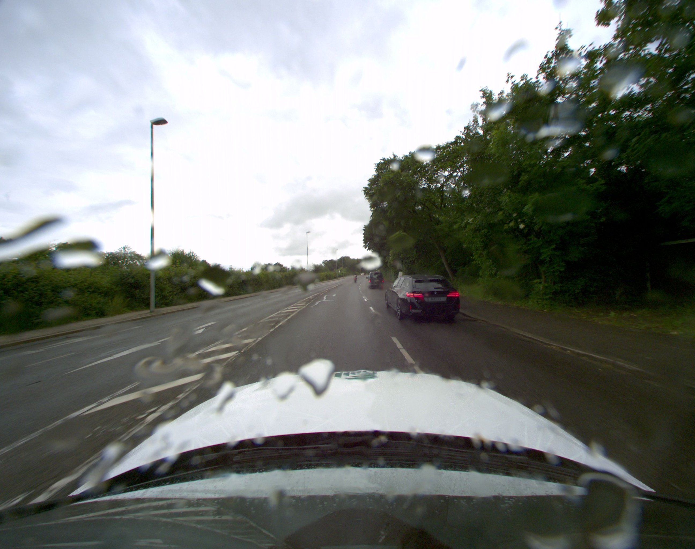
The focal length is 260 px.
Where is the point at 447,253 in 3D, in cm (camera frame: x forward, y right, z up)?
(1900, 693, 139)

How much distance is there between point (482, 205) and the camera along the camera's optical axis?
35.8 ft

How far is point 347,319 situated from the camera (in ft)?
28.8

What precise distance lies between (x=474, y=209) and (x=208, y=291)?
65.2ft

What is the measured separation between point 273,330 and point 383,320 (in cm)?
343

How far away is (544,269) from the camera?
962cm

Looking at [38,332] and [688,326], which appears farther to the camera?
[38,332]

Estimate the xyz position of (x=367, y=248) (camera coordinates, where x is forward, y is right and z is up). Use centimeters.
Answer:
(5246, 312, 481)

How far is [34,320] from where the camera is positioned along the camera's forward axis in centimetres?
950

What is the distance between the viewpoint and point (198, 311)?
42.2ft

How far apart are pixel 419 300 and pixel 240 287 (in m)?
23.6

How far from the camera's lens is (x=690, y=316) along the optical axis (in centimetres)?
626

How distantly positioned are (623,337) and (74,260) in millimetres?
23341

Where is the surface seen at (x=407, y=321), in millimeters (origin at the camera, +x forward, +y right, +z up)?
(7585, 1625, -1406)

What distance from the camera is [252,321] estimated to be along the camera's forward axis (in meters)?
8.87

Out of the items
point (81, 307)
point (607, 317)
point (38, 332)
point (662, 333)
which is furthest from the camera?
point (81, 307)

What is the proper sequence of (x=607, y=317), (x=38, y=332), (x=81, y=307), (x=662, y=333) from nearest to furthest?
1. (x=662, y=333)
2. (x=607, y=317)
3. (x=38, y=332)
4. (x=81, y=307)

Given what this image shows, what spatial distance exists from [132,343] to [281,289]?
2650 centimetres

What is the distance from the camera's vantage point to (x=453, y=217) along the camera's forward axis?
13877 mm

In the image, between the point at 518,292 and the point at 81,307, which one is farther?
the point at 81,307

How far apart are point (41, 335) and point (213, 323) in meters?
5.06

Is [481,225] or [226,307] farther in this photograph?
[226,307]

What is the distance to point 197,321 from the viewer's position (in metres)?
9.81
